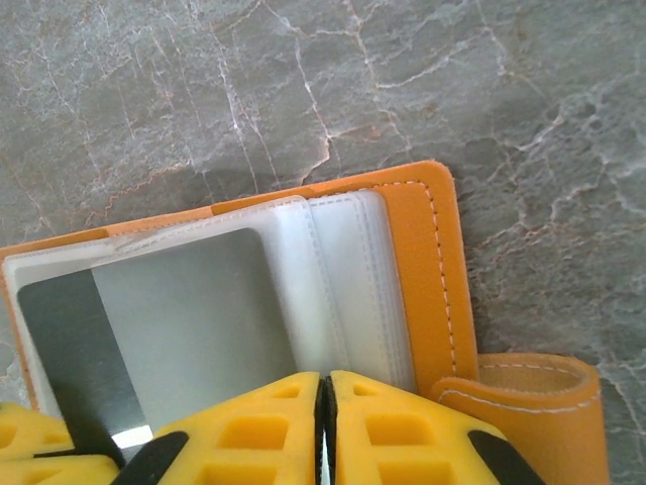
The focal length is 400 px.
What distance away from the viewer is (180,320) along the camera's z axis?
0.303 feet

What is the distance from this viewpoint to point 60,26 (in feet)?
0.39

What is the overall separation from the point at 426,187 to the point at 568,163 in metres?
0.03

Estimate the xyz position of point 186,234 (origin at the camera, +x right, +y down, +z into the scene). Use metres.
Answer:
(-0.032, -0.001, 0.090)

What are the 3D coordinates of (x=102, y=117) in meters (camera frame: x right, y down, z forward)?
(-0.068, -0.037, 0.118)

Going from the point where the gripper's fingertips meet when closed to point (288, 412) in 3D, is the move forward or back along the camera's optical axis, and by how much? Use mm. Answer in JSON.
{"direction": "back", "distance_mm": 23}

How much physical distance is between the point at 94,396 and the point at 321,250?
68 mm

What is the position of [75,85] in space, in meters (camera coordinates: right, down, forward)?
(-0.078, -0.048, 0.121)

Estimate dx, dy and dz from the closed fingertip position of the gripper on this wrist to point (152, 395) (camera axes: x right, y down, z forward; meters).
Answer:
(-0.043, 0.003, 0.003)

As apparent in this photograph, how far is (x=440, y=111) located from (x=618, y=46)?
0.095ft

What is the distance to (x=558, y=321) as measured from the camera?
7.4cm

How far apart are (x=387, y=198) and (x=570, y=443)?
0.05 m

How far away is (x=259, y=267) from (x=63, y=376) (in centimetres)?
5.8

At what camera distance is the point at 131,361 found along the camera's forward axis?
9.5cm

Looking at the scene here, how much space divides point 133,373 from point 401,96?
89mm

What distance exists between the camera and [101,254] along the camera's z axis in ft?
0.32

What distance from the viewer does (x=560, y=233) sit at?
72 millimetres

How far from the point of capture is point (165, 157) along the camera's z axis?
0.362 feet

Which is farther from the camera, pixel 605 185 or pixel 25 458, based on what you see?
pixel 25 458

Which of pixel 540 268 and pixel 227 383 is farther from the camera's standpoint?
pixel 227 383

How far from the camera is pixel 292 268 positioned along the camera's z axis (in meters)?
0.08

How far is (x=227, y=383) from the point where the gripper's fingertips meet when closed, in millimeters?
24

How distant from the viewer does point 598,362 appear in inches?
2.86

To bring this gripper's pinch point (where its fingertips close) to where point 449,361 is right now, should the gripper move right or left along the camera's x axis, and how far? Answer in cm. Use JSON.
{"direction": "right", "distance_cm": 2.4}
